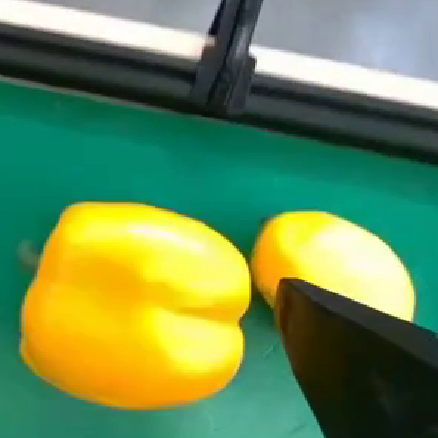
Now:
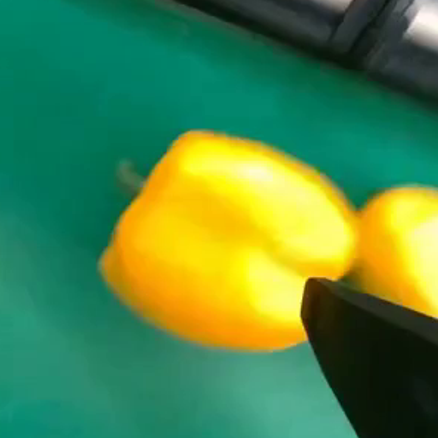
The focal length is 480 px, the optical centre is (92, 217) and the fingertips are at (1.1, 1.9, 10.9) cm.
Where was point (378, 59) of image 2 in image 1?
[234, 105]
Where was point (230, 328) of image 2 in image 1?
[155, 384]
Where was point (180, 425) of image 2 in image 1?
out of view
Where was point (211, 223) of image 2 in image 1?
[110, 288]
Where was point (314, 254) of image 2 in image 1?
[216, 296]
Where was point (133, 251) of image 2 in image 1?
[43, 328]
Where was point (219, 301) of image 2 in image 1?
[137, 361]
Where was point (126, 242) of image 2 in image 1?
[34, 320]
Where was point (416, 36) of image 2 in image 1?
[264, 81]
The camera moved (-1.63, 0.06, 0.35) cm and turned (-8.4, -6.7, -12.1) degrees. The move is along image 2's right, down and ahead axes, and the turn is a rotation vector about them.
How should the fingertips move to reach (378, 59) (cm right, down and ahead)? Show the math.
Match in image 1: (234, 105)
Lens distortion: small
Corrected for the turn = (234, 105) rotated by (8.4, 6.7, 12.1) degrees = (335, 63)
Parallax in x = 335 - 378 = -43 px
Pixels from centre = 335 - 92 = 243 px
Depth = (focal length * move right - pixels from centre * move ahead) / parallax = (480 * (-1.63) - 243 * 0.35) / (-43) = (-782.4 - 85.05) / (-43) = -867.45 / (-43) = 20.2 cm
Right of the camera: about 12.2 cm
Down from the camera: about -6.7 cm
From the fingertips = (right, down, depth) - fingertips = (12.2, -6.7, 20.2) - (1.1, 1.9, 10.9) = (11.1, -8.6, 9.3) cm
Between the fingers? no
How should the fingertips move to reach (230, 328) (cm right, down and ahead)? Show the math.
Match in image 1: (155, 384)
Lens distortion: small
Corrected for the turn = (155, 384) rotated by (8.4, 6.7, 12.1) degrees = (180, 326)
Parallax in x = 180 - 230 = -50 px
Pixels from centre = 180 - 92 = 88 px
Depth = (focal length * move right - pixels from centre * move ahead) / parallax = (480 * (-1.63) - 88 * 0.35) / (-50) = (-782.4 - 30.8) / (-50) = -813.2 / (-50) = 16.3 cm
Right of the camera = (x - centre x) * depth / focal length = (230 - 92) * 16.3 / 480 = 4.7 cm
Down from the camera = (y - centre y) * depth / focal length = (328 - 217) * 16.3 / 480 = 3.8 cm
From the fingertips = (right, down, depth) - fingertips = (4.7, 3.8, 16.3) - (1.1, 1.9, 10.9) = (3.6, 1.9, 5.4) cm
Between the fingers? no
